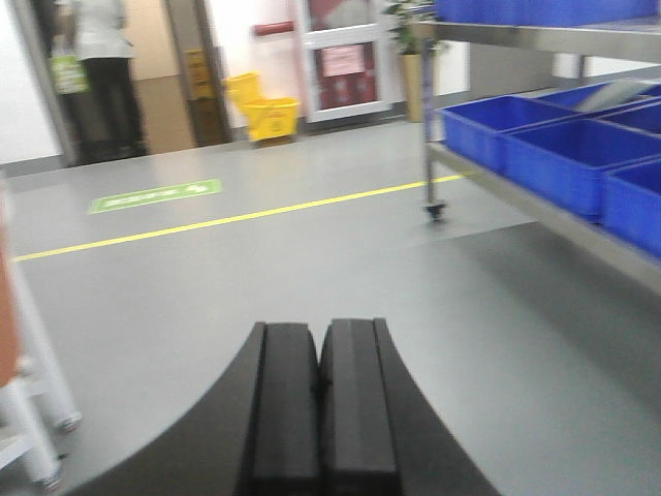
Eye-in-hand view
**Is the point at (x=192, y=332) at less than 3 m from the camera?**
Yes

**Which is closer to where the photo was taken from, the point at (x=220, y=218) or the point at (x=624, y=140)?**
The point at (x=624, y=140)

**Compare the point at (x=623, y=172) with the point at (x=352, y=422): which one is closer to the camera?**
The point at (x=352, y=422)

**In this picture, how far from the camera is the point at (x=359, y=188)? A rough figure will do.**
2.9 m

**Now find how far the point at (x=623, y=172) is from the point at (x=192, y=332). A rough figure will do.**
1.4 m

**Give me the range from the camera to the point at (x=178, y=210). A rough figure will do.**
3.0 m

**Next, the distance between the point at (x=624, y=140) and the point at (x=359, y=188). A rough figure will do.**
1.5 m

